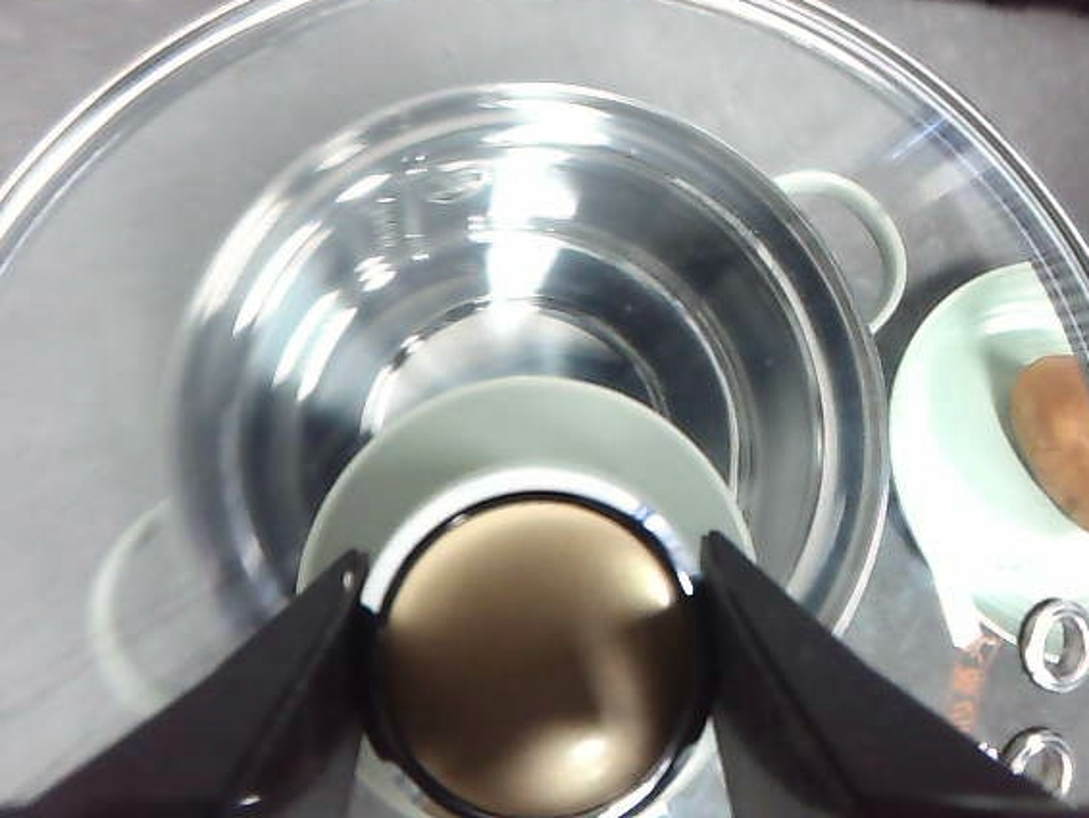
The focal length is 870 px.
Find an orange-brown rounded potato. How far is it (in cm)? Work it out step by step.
Position in the image: (1055, 424)
Edges: (1038, 361), (1084, 528)
Size in the image = √((1084 − 1038)² + (528 − 361)²) = 173 px
True size ≈ 8.6 cm
Depth = focal length × true size / size in the image = 870 × 8.6 / 173 = 43.2 cm
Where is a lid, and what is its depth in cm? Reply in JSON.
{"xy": [928, 303], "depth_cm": 47.3}
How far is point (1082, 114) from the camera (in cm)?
51.0
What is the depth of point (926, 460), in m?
0.448
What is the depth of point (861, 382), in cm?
31.6
